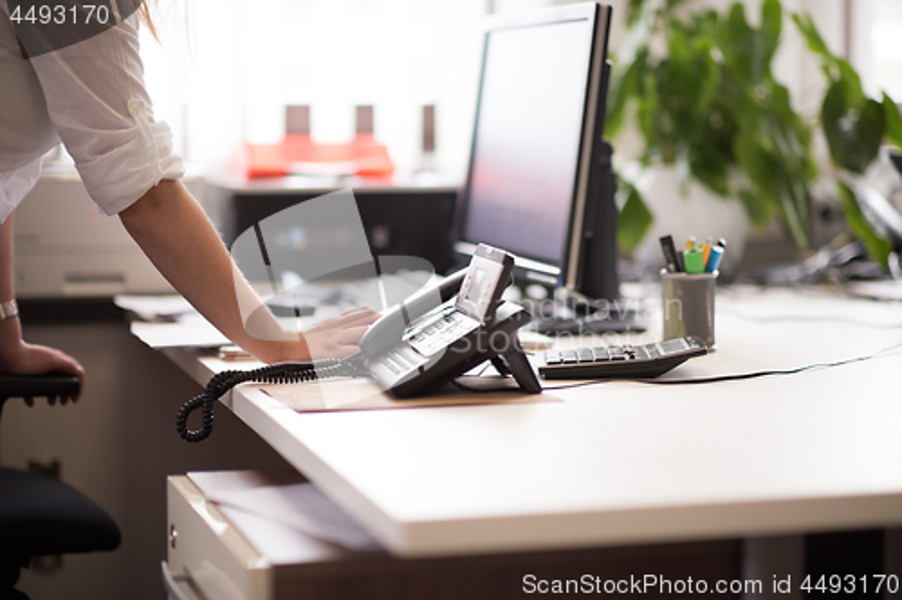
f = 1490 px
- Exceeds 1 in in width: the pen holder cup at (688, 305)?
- Yes.
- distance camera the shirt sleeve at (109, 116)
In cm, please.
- 179.6 cm.
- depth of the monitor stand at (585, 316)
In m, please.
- 2.368 m.
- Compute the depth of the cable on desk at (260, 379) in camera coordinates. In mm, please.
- 1827 mm.
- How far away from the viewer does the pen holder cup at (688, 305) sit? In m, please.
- 2.071 m.
